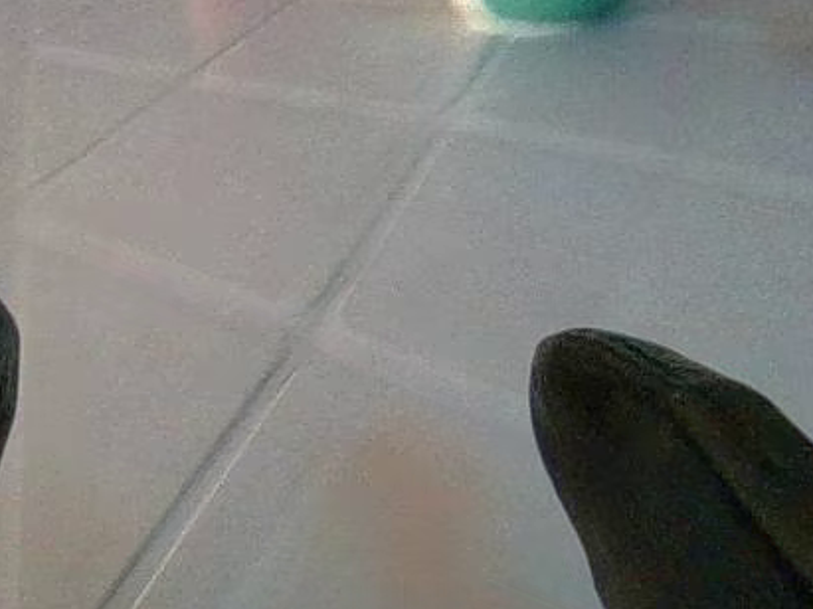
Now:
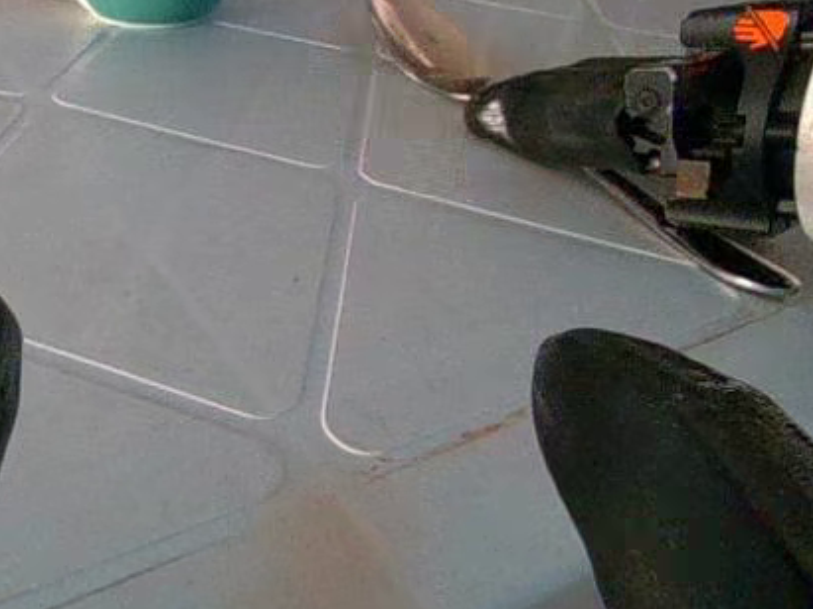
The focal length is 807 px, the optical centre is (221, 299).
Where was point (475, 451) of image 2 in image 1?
out of view
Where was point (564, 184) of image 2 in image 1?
out of view
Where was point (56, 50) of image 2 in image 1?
[448, 63]
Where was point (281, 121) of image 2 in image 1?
[751, 133]
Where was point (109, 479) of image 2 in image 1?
hidden
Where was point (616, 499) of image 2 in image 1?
on the gripper
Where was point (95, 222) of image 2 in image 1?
[552, 263]
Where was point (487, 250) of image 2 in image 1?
out of view
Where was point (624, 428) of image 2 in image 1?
on the gripper
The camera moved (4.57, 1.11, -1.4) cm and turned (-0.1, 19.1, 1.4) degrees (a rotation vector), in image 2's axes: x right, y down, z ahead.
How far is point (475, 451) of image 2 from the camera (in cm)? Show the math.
Same point in image 1: out of view, so can't triangulate
Depth by eye: about 16.1 cm
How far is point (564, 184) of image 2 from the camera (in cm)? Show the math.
Same point in image 1: out of view, so can't triangulate
Depth by eye: about 25.2 cm
